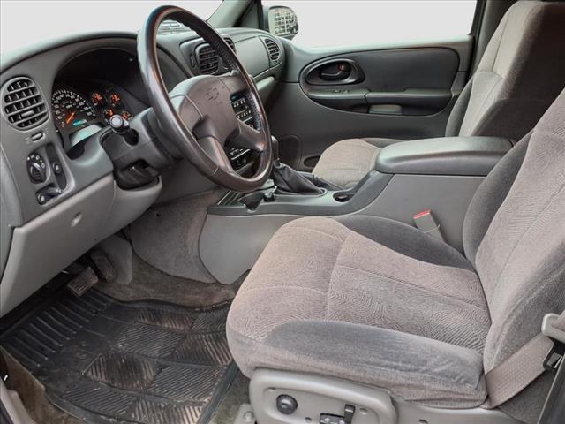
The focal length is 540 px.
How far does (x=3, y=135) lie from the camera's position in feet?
3.35

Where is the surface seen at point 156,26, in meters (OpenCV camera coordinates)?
(-0.27, -0.40, 1.17)

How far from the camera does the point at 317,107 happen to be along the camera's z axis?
2621 mm

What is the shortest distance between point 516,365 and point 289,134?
196cm

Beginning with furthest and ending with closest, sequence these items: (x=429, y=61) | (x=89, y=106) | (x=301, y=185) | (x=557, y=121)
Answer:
(x=429, y=61)
(x=301, y=185)
(x=89, y=106)
(x=557, y=121)

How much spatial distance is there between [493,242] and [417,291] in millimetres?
196

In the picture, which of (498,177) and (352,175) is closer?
(498,177)

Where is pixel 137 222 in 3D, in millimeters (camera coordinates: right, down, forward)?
(-491, 34, 1826)

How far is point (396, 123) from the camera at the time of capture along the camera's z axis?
2.56 meters

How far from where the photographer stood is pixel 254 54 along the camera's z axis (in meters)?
2.27

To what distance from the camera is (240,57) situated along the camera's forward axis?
214 centimetres

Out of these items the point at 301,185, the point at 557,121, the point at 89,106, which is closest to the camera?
the point at 557,121

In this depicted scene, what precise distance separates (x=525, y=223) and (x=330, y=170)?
2.97 feet

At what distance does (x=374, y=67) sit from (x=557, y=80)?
1089mm

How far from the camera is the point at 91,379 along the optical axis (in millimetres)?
1508

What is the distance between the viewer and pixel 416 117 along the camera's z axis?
254 centimetres

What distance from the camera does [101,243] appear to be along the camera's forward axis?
5.89 feet

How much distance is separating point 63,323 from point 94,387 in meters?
0.26

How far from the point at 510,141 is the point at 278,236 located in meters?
0.78

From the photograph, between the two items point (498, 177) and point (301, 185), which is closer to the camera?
point (498, 177)

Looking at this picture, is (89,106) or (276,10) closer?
(89,106)

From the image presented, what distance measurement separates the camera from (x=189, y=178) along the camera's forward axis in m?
1.72

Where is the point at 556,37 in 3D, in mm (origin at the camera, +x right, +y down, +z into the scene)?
(790, -503, 1557)
